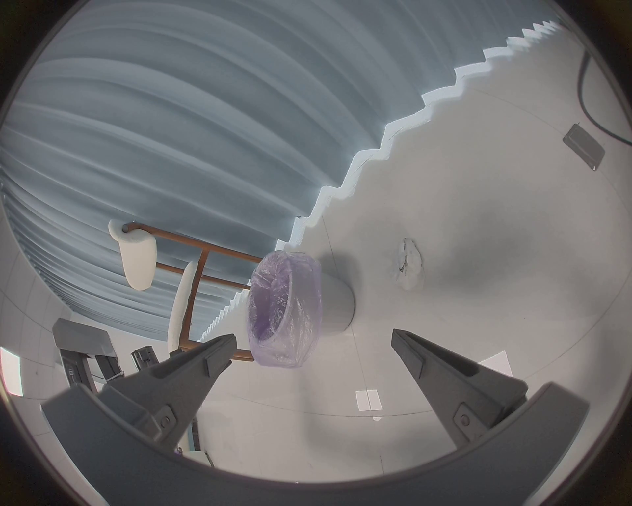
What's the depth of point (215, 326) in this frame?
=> 1628 millimeters
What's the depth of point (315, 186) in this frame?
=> 730 millimeters
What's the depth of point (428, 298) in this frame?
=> 331 millimeters
